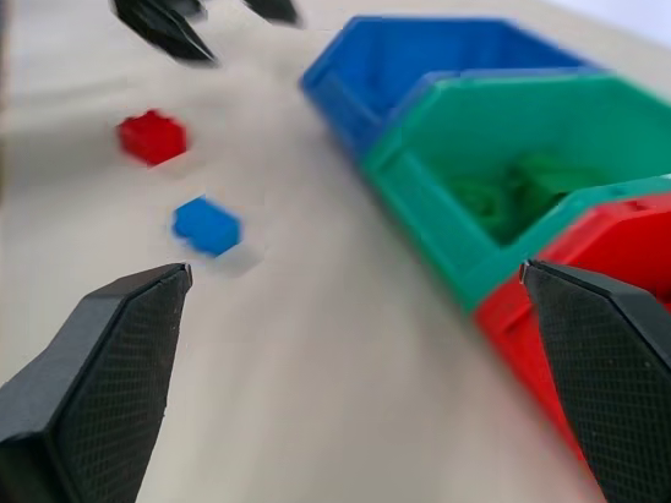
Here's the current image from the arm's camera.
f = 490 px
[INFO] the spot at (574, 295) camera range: 84 millimetres
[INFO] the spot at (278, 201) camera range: 304 millimetres
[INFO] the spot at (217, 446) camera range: 182 millimetres
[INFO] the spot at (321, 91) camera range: 346 millimetres
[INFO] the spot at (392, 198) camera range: 271 millimetres
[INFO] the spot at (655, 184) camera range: 212 millimetres
